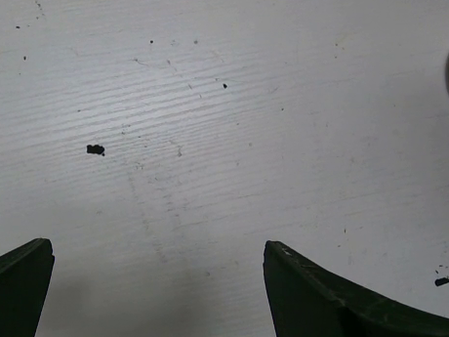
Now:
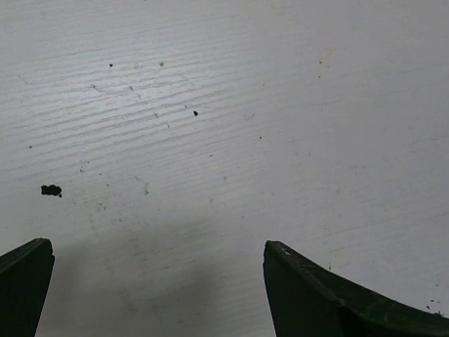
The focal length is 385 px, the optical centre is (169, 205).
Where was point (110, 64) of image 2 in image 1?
[151, 41]
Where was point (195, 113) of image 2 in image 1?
[225, 86]
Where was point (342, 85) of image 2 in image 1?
[355, 65]
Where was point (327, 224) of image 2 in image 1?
[342, 189]
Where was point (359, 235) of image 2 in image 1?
[372, 202]
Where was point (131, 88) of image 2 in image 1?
[168, 62]
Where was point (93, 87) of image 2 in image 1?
[135, 60]
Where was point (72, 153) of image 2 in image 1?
[115, 118]
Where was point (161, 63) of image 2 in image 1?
[195, 41]
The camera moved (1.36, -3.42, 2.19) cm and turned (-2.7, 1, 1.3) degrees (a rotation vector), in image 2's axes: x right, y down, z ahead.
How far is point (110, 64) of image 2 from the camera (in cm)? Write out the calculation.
Match in image 1: (151, 41)
Lens distortion: small
Without the rotation = (151, 41) rotated by (2.7, -1, -1.3) degrees = (140, 19)
Shift in y = 19 − 64 = -45 px
Pixels from centre = 19 − 205 = -186 px
Depth = (focal length × move down − pixels from centre × move ahead) / shift = (385 × (-3.42) − (-186) × 2.19) / (-45) = (-1316.7 − (-407.34)) / (-45) = -909.36 / (-45) = 20.2 cm
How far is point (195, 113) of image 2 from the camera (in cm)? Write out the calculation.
Match in image 1: (225, 86)
Lens distortion: small
Without the rotation = (225, 86) rotated by (2.7, -1, -1.3) degrees = (216, 65)
Shift in y = 65 − 113 = -48 px
Pixels from centre = 65 − 205 = -140 px
Depth = (focal length × move down − pixels from centre × move ahead) / shift = (385 × (-3.42) − (-140) × 2.19) / (-48) = (-1316.7 − (-306.6)) / (-48) = -1010.1 / (-48) = 21.0 cm
